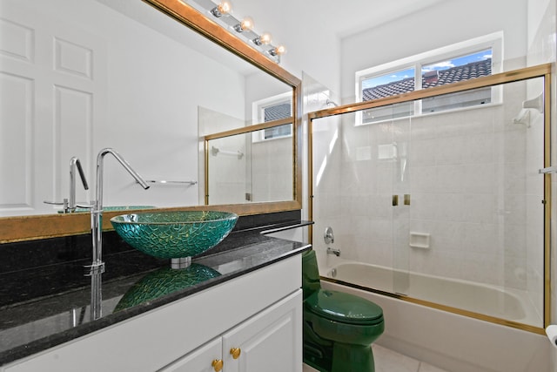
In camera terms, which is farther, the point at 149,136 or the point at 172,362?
the point at 149,136

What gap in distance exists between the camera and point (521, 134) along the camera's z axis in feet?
6.25

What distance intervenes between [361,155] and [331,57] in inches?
39.6

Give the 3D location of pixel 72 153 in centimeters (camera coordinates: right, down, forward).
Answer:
(-69, -11, 89)

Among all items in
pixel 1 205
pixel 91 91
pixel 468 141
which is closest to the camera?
pixel 1 205

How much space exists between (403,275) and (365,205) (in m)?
0.65

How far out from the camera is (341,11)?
2.31 m

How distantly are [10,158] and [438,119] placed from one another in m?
2.65

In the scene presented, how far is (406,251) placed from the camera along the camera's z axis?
2.24m

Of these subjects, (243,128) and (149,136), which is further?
(243,128)

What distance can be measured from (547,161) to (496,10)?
1.36m

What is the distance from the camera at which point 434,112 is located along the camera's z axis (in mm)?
2262

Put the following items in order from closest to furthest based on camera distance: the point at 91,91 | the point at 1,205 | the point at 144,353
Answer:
the point at 144,353 → the point at 1,205 → the point at 91,91

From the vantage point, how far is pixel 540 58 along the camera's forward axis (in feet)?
5.48

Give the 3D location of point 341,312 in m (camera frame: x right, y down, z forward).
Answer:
(0.35, 0.70, 1.47)

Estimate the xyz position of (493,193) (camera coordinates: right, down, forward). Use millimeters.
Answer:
(1621, 59, 1989)

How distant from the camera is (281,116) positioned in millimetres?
1875

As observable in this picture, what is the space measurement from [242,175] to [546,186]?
1.72 metres

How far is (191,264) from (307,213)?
1390mm

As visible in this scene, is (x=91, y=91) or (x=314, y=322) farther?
(x=314, y=322)

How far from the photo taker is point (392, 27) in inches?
98.3

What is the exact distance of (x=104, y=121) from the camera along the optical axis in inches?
37.8

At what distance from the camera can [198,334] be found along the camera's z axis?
0.71 metres
